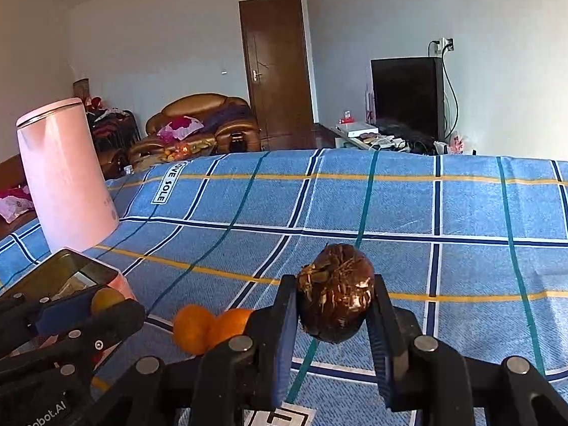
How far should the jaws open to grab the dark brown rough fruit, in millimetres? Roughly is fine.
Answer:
26 mm
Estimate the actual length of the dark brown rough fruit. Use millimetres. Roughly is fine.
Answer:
36 mm
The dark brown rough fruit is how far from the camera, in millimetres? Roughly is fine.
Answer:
97 mm
